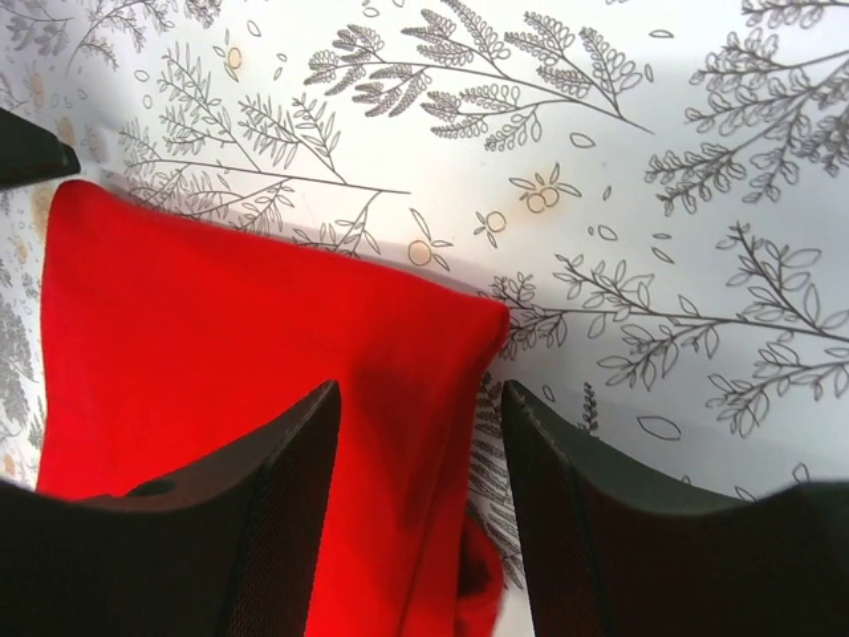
[request] From fingertips to the red cloth at column 187, row 331, what's the distance?
[reply] 4.1 inches.
